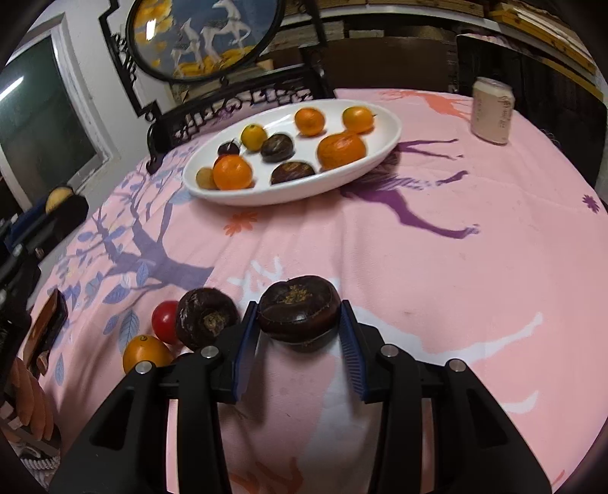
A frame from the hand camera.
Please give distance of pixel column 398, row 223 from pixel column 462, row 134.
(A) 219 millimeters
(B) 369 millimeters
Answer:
A
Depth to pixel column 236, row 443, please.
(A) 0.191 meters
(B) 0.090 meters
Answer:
B
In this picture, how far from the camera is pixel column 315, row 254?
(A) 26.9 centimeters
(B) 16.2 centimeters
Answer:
B
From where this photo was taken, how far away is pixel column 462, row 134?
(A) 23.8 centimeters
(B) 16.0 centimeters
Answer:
A
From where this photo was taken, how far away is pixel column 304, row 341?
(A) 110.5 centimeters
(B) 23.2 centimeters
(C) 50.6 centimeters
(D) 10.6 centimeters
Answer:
D
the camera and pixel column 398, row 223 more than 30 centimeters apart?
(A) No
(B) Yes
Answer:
A
